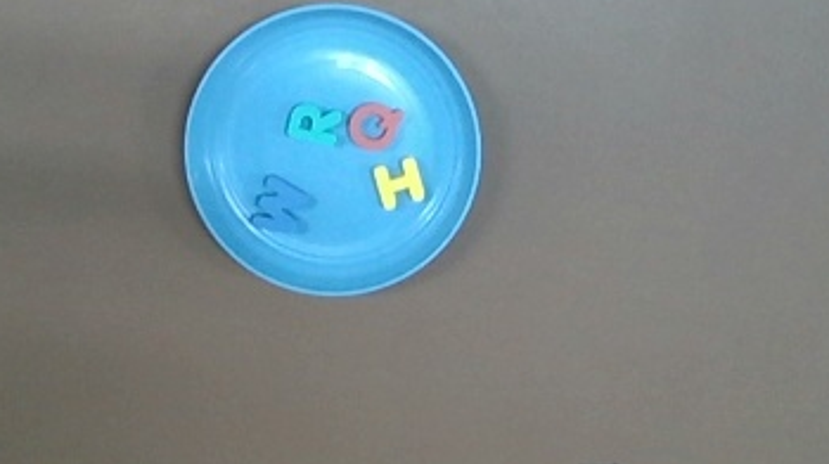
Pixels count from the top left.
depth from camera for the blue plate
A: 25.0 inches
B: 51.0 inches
A
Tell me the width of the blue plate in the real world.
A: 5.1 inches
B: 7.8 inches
B
